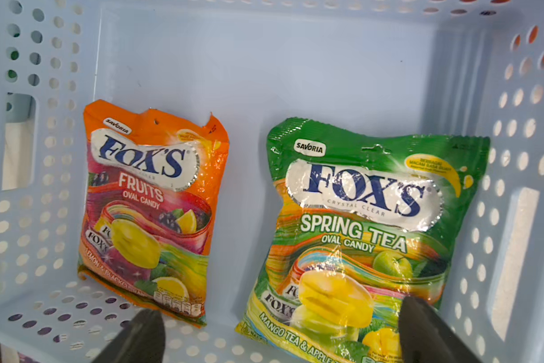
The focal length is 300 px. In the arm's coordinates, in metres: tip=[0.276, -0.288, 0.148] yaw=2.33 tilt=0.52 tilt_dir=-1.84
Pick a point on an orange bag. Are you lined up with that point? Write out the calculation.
Orange bag: pixel (157, 160)
Going straight down, the gripper lands at: (309, 226)
Error right in the picture: about -0.105 m
Error up in the picture: about 0.039 m
Picture right, in the arm's axes = (cos(yaw), sin(yaw)) = (cos(2.33), sin(2.33)) = (-0.688, 0.725)
Picture up, in the arm's axes = (-sin(yaw), cos(yaw)) = (-0.725, -0.688)
Move = error right * picture right + error up * picture up = -0.105 * (-0.688, 0.725) + 0.039 * (-0.725, -0.688) = (0.044, -0.103) m
Goal = tip + move = (0.276, -0.288) + (0.044, -0.103) = (0.320, -0.391) m
Distance to move = sqrt(0.044^2 + (-0.103)^2) = 0.112 m
Lined up (within 0.02 m)? 0.112 >= 0.02, so no
